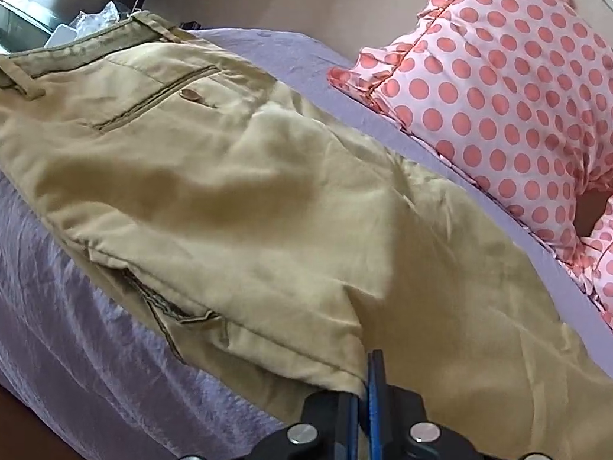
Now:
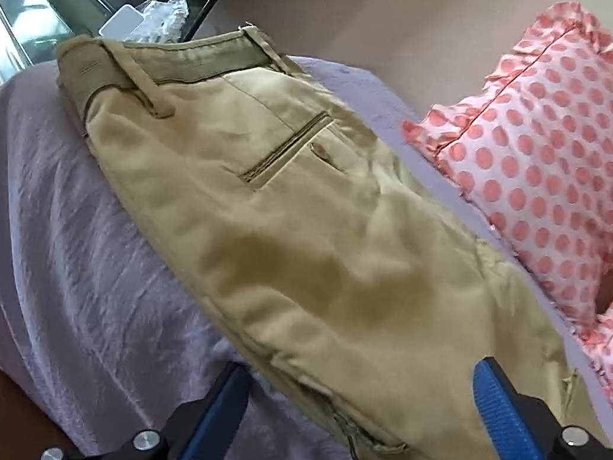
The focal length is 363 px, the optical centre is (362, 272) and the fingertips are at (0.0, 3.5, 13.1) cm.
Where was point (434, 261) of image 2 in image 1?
[319, 170]
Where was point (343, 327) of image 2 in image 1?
[170, 226]
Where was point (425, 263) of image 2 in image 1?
[305, 172]
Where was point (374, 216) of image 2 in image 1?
[242, 136]
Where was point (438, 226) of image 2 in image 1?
[329, 139]
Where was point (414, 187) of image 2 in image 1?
[318, 117]
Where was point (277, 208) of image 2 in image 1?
[120, 141]
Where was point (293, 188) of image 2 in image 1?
[149, 128]
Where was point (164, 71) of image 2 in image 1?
[44, 66]
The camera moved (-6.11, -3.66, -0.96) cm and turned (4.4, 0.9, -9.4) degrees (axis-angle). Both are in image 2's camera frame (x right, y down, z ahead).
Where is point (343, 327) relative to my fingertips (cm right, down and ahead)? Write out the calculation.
In image 1: (170, 226)
Lens distortion: too large to triangulate
Depth: about 12.4 cm
Right of the camera = (x - centre x) * depth / focal length = (343 - 362) * 12.4 / 363 = -0.6 cm
Down from the camera = (y - centre y) * depth / focal length = (327 - 272) * 12.4 / 363 = 1.9 cm
From the fingertips = (right, down, depth) - fingertips = (-0.6, 1.9, 12.4) - (0.0, 3.5, 13.1) = (-0.6, -1.6, -0.7) cm
Between the fingers? maybe
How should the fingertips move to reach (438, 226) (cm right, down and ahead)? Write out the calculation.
In image 1: (329, 139)
Lens distortion: small
Without the rotation = (329, 139) rotated by (-4.4, -0.9, 9.4) degrees = (344, 166)
Shift in x = 344 - 438 = -94 px
Pixels from centre = 344 - 362 = -18 px
Depth = (focal length * move right - pixels from centre * move ahead) / shift = (363 * (-6.11) - (-18) * (-0.96)) / (-94) = (-2217.93 - 17.28) / (-94) = -2235.21 / (-94) = 23.8 cm
Right of the camera = (x - centre x) * depth / focal length = (438 - 362) * 23.8 / 363 = 5.0 cm
Down from the camera = (y - centre y) * depth / focal length = (226 - 272) * 23.8 / 363 = -3.0 cm
From the fingertips = (right, down, depth) - fingertips = (5.0, -3.0, 23.8) - (0.0, 3.5, 13.1) = (5.0, -6.5, 10.7) cm
Between the fingers? no
